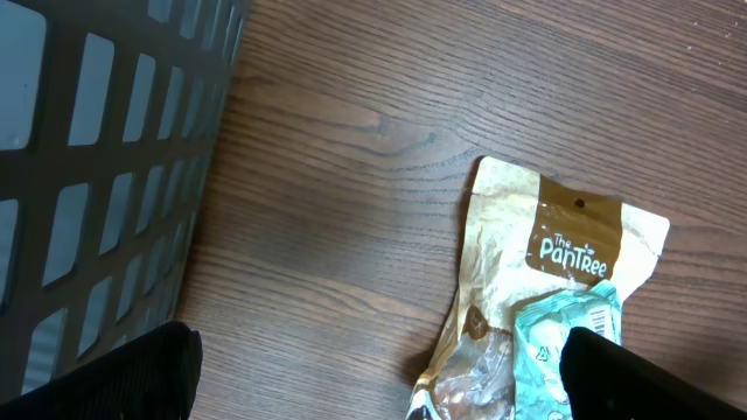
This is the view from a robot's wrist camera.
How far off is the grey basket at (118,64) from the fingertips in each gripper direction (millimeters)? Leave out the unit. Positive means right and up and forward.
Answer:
[-74, +62, +46]
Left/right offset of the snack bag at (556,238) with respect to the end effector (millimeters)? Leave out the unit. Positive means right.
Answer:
+120
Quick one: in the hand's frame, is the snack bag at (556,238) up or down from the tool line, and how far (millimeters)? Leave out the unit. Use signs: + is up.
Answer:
-54
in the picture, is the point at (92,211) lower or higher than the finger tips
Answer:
Higher.
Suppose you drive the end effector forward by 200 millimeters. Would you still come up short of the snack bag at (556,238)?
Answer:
No.
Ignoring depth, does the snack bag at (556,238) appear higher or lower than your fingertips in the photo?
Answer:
Higher.
